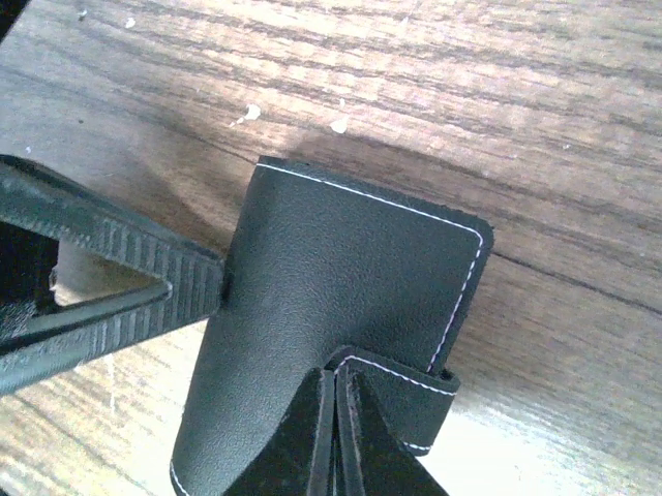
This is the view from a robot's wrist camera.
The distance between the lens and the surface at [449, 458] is 12.5 centimetres.
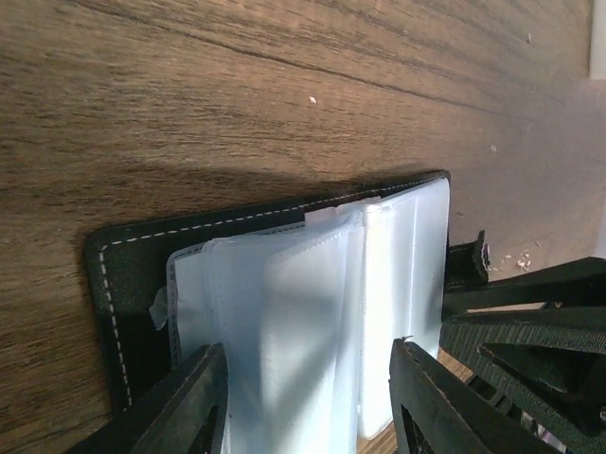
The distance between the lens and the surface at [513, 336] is 14.5 centimetres.
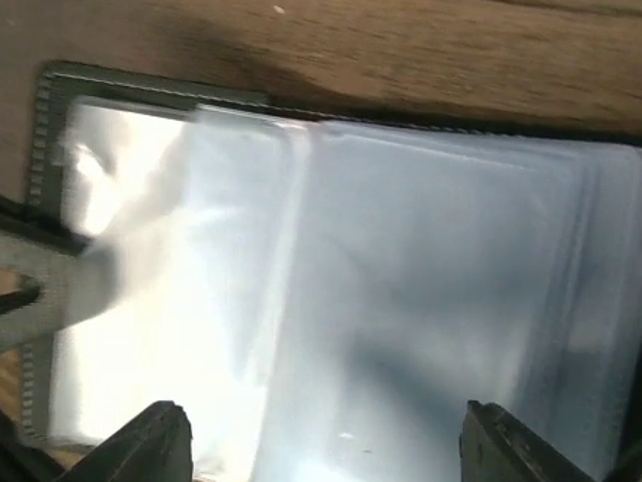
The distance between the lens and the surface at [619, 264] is 9.7 centimetres.
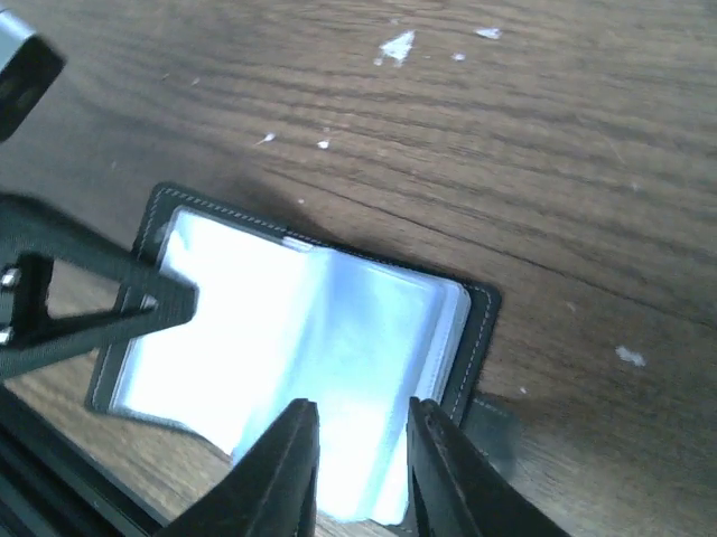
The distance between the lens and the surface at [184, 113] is 25.3 centimetres.
